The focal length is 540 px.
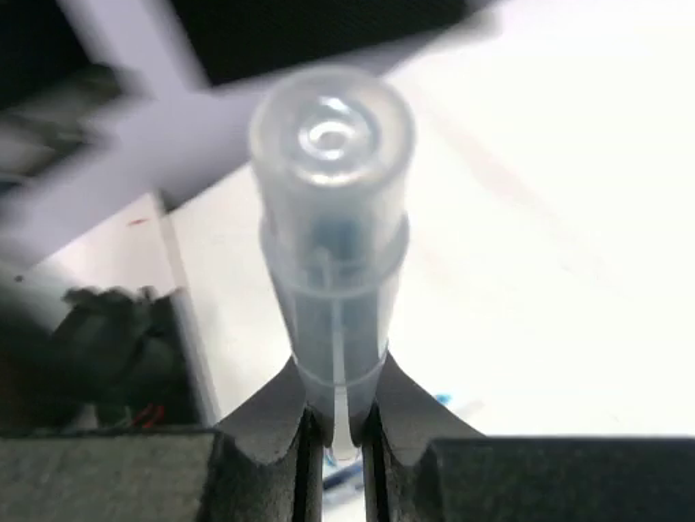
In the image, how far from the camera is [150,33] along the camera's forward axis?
60.6 cm

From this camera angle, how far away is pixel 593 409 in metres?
0.39

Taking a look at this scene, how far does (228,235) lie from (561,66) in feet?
1.38

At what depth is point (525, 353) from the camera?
1.422 ft

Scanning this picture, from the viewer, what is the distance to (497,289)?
18.56 inches

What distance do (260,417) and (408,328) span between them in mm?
407

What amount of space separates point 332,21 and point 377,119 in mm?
53

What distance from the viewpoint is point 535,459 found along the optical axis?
0.03 m

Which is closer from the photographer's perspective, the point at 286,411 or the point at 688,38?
the point at 286,411

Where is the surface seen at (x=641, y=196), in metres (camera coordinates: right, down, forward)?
(0.257, -0.057, 0.466)

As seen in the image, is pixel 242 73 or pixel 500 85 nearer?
pixel 242 73

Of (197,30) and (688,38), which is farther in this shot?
(688,38)

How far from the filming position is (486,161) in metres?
0.55

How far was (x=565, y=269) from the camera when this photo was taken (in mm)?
457

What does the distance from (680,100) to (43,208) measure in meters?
0.74

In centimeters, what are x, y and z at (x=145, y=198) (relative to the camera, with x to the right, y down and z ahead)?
(-27.9, -8.6, 74.0)

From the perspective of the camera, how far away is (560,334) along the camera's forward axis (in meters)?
0.43
